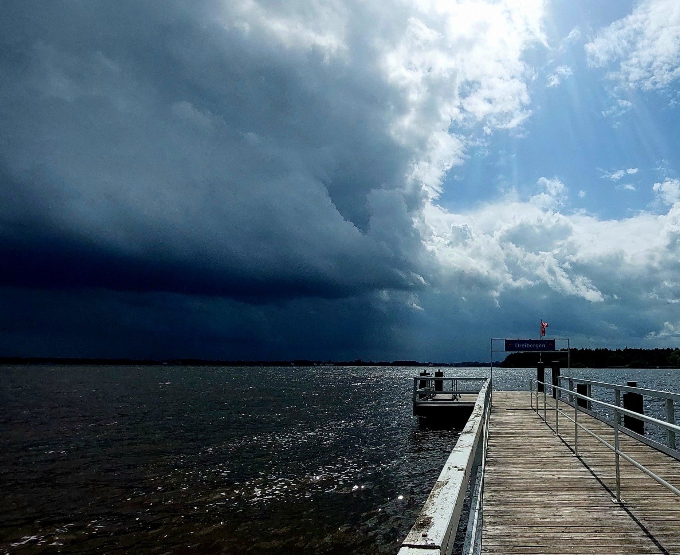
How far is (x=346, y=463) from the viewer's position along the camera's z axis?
16.8 meters

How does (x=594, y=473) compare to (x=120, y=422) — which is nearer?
(x=594, y=473)

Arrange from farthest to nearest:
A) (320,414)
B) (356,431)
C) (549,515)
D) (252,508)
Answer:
(320,414), (356,431), (252,508), (549,515)

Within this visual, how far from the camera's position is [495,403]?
17.6 meters

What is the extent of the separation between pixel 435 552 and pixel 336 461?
1637cm

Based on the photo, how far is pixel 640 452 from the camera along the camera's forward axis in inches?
339

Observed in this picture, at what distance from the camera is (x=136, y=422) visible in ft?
90.6

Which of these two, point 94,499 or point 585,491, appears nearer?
point 585,491

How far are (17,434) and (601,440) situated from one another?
26.9 meters

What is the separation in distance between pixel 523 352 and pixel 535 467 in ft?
39.9

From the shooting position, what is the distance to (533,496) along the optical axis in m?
6.22

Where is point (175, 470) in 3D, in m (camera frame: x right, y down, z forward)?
(-5.59, 6.57, 15.65)

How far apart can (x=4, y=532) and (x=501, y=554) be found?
1119 cm

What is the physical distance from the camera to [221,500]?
40.0 feet

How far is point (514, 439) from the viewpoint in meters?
10.4

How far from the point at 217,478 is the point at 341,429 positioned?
11553 mm

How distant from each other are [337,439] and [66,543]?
1375 centimetres

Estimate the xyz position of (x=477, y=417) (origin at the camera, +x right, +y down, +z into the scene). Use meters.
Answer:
(1.92, 1.97, 6.50)

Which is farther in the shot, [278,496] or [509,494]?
[278,496]

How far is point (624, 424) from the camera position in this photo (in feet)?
46.0

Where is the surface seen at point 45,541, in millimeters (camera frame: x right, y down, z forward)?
(-6277, 5640, 9801)

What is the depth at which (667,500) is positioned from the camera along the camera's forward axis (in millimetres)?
5961

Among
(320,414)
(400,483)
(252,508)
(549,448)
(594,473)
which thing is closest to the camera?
(594,473)
